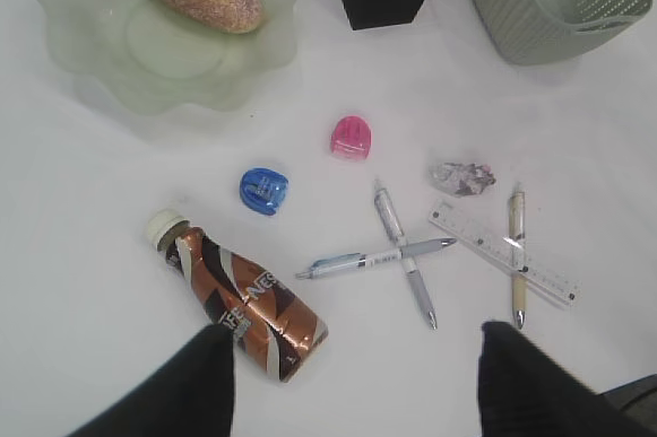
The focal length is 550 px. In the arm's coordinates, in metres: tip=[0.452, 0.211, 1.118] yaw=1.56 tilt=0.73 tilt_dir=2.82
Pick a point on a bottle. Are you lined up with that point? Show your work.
Bottle: at (275, 328)
Where the gripper would land if it went straight down: (232, 387)
Gap right in the image ≈ 0.024 m
Gap up in the image ≈ 0.041 m
Image right, in the arm's axes = (cos(yaw), sin(yaw)) = (cos(1.56), sin(1.56)) = (0.011, 1.000)
Image up, in the arm's axes = (-sin(yaw), cos(yaw)) = (-1.000, 0.011)
Move = gap right × image right + gap up × image up = 0.024 × (0.011, 1.000) + 0.041 × (-1.000, 0.011) = (-0.041, 0.024) m
Goal = tip + move = (0.452, 0.211) + (-0.041, 0.024) = (0.411, 0.235) m
Distance to move = √((-0.041)² + 0.024²) = 0.048 m
Lined up (within 0.02 m)? 0.048 ≥ 0.02, so no
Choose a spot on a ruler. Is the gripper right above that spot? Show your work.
Ruler: at (494, 246)
Where the gripper would land if it went straight down: (232, 387)
Gap right in the image ≈ 0.242 m
Gap up in the image ≈ 0.135 m
Image right, in the arm's axes = (cos(yaw), sin(yaw)) = (cos(1.56), sin(1.56)) = (0.011, 1.000)
Image up, in the arm's axes = (-sin(yaw), cos(yaw)) = (-1.000, 0.011)
Move = gap right × image right + gap up × image up = 0.242 × (0.011, 1.000) + 0.135 × (-1.000, 0.011) = (-0.132, 0.243) m
Goal = tip + move = (0.452, 0.211) + (-0.132, 0.243) = (0.320, 0.454) m
Distance to move = √((-0.132)² + 0.243²) = 0.277 m
Lined up (within 0.02 m)? 0.277 ≥ 0.02, so no
